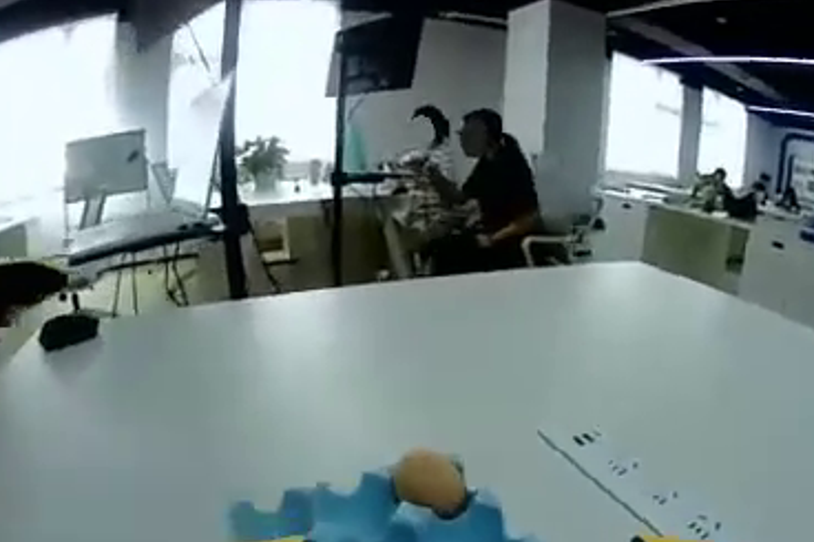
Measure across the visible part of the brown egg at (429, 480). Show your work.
Physical size ≈ 4.2 cm
Endpoints: (395, 467), (466, 494)
Apparent size = sqrt((466 - 395)^2 + (494 - 467)^2) = 76 px
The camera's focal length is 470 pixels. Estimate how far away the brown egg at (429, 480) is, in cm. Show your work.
Distance = focal length * physical size / apparent size = 470 * 4.2 / 76 = 26.0 cm
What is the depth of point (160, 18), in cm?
63.0
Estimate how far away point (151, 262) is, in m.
3.41
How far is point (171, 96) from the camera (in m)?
3.25
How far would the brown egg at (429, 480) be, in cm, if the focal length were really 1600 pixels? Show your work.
Distance = focal length * physical size / apparent size = 1600 * 4.2 / 76 = 88.4 cm
